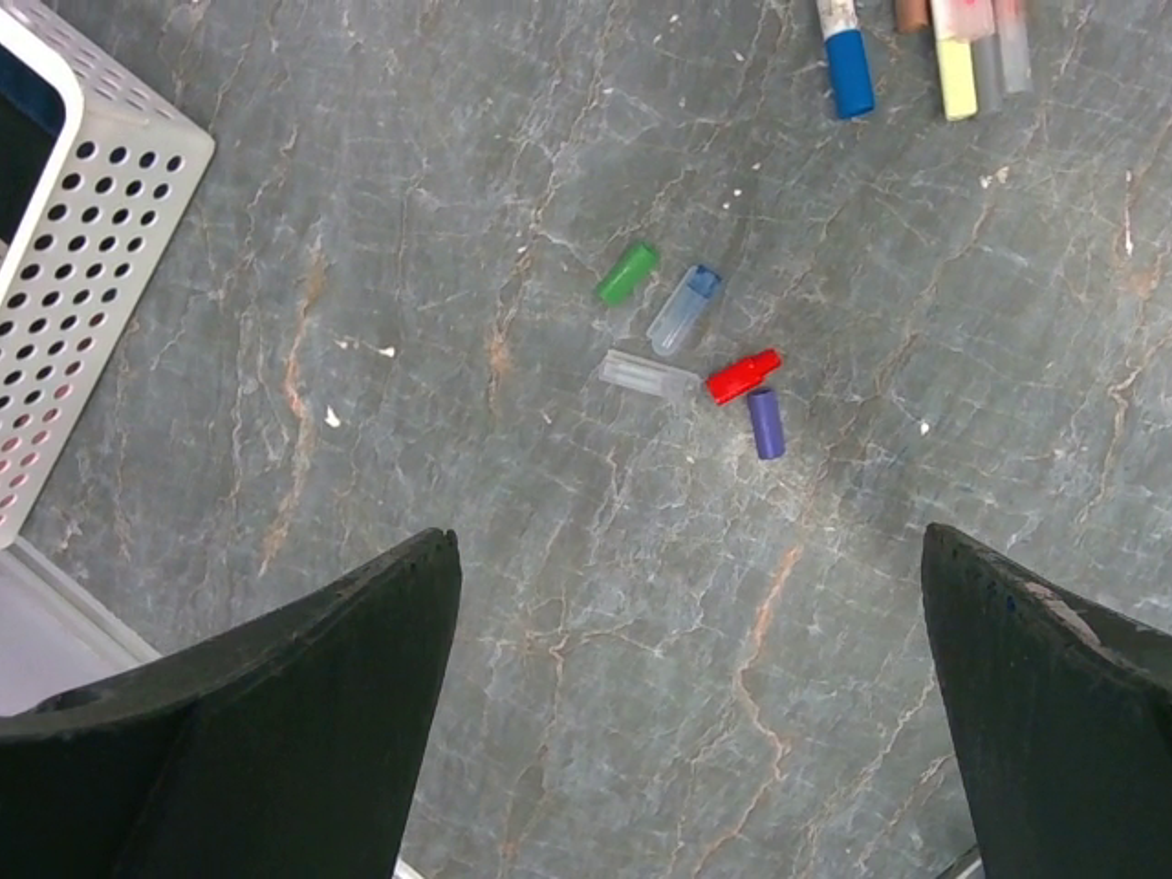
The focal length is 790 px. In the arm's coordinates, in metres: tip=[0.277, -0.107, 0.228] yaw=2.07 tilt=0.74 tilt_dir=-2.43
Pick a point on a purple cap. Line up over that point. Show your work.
Purple cap: pixel (762, 398)
Spot straight below the gripper: (782, 405)
Error right in the image: about -0.008 m
Error up in the image: about 0.004 m
Image right, in the arm's axes = (cos(yaw), sin(yaw)) = (cos(2.07), sin(2.07)) = (-0.479, 0.878)
Image up, in the arm's axes = (-sin(yaw), cos(yaw)) = (-0.878, -0.479)
Move = error right * image right + error up * image up = -0.008 * (-0.479, 0.878) + 0.004 * (-0.878, -0.479) = (0.000, -0.009) m
New position = tip + move = (0.277, -0.107) + (0.000, -0.009) = (0.277, -0.116) m
Length of the move = sqrt(0.000^2 + (-0.009)^2) = 0.009 m
Lined up to begin with (within 0.02 m)? 0.009 < 0.02, so yes
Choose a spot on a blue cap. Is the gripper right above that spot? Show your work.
Blue cap: pixel (843, 46)
Spot straight below the gripper: (782, 405)
Error right in the image: about 0.024 m
Error up in the image: about 0.146 m
Image right, in the arm's axes = (cos(yaw), sin(yaw)) = (cos(2.07), sin(2.07)) = (-0.479, 0.878)
Image up, in the arm's axes = (-sin(yaw), cos(yaw)) = (-0.878, -0.479)
Move = error right * image right + error up * image up = 0.024 * (-0.479, 0.878) + 0.146 * (-0.878, -0.479) = (-0.140, -0.049) m
New position = tip + move = (0.277, -0.107) + (-0.140, -0.049) = (0.137, -0.156) m
Length of the move = sqrt((-0.140)^2 + (-0.049)^2) = 0.148 m
Lined up (within 0.02 m)? 0.148 >= 0.02, so no
